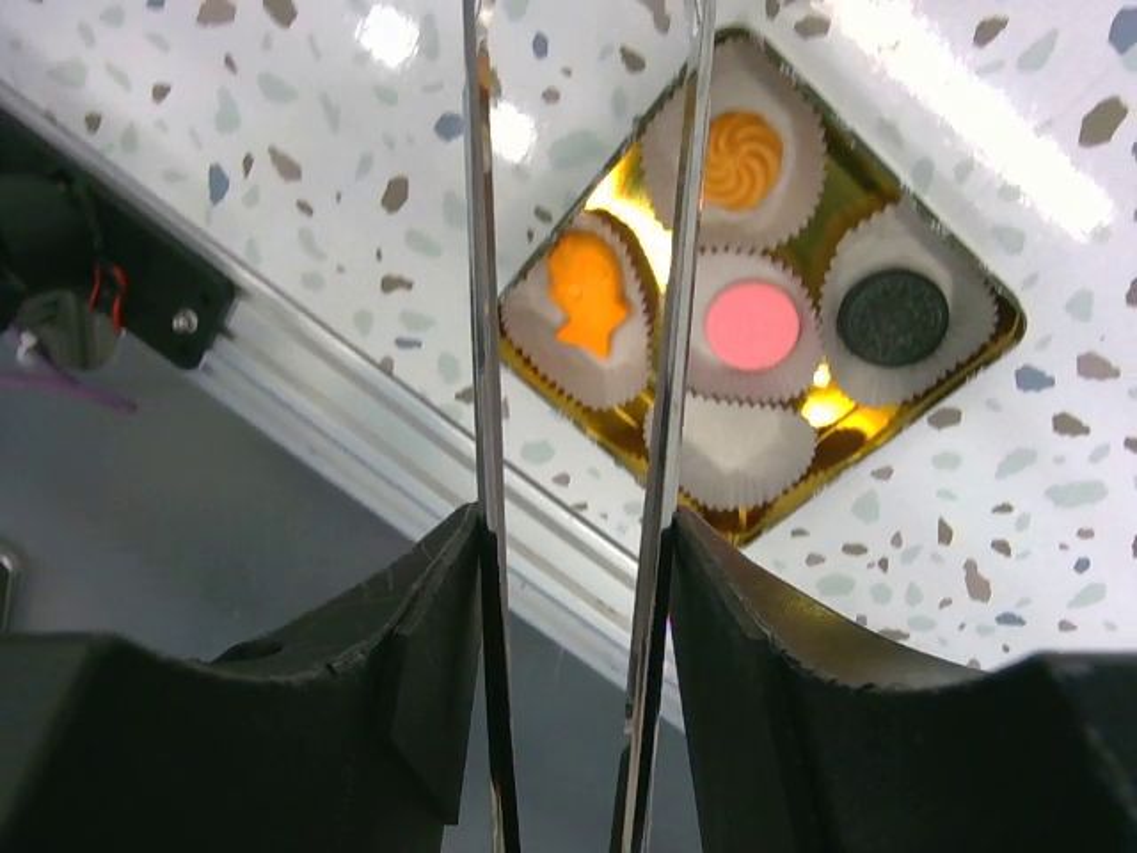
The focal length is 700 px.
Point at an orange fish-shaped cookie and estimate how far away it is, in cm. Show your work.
Position in the image: (587, 279)
Endpoints: (577, 232), (598, 358)
Apparent span = √((598 − 577)² + (358 − 232)²) = 128 px
True span ≈ 6.4 cm
Depth = focal length × true span / apparent span = 700 × 6.4 / 128 = 35.0 cm
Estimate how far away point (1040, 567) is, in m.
0.378
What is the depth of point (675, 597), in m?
0.130
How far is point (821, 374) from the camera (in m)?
0.324
